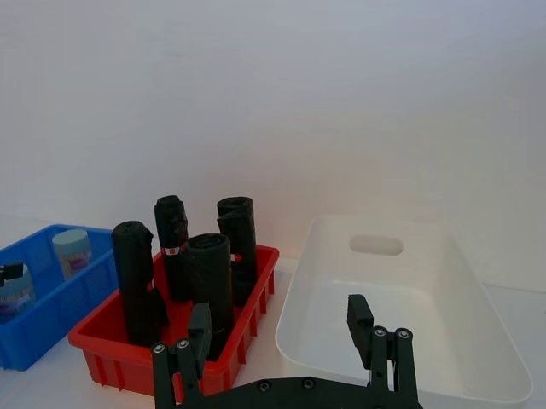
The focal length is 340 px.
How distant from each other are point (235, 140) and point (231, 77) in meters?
0.10

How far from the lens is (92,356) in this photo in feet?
1.15

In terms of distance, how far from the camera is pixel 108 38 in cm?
56.8

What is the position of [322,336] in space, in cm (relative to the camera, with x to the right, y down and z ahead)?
(6.8, 17.3, 44.2)

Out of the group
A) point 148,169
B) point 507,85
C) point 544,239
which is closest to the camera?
point 507,85

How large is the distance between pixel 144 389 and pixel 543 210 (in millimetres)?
575

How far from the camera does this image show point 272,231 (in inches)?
24.41

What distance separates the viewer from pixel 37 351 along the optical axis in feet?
1.33

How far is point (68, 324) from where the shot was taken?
1.465 feet

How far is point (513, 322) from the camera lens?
0.46 m

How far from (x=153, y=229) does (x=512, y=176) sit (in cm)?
63.4

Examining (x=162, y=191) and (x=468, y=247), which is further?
(x=162, y=191)

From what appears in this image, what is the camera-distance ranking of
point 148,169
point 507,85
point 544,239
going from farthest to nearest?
1. point 148,169
2. point 544,239
3. point 507,85

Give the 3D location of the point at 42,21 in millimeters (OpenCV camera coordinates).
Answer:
(-405, -324, 588)

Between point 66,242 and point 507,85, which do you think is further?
point 66,242

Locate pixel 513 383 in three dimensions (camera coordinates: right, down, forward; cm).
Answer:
(18.8, 13.9, 26.0)

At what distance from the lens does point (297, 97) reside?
519 millimetres

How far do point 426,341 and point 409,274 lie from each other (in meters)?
0.11

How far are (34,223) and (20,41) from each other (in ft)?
1.25

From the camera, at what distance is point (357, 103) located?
49.8cm

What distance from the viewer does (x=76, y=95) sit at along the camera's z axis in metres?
0.62

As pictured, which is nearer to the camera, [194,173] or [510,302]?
[510,302]

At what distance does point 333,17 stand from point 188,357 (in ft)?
1.56
